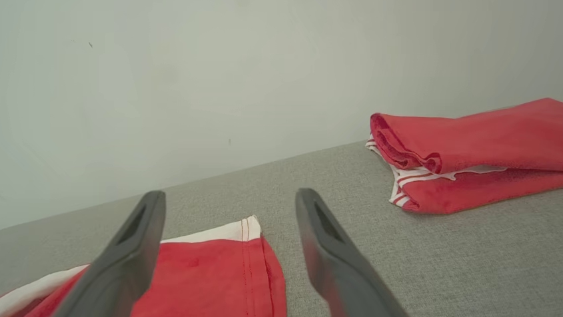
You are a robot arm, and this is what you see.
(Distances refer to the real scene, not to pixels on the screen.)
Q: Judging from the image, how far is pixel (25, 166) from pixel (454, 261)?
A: 81.0 centimeters
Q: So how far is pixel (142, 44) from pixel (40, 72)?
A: 22.1 centimeters
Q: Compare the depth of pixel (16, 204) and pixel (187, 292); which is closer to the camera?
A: pixel (187, 292)
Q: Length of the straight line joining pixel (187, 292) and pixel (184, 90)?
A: 44.7 centimeters
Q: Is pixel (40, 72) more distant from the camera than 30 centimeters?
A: yes
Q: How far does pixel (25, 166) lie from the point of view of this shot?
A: 65.7 centimeters
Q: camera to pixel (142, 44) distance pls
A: 57.2 centimeters
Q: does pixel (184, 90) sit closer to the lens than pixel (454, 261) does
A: no
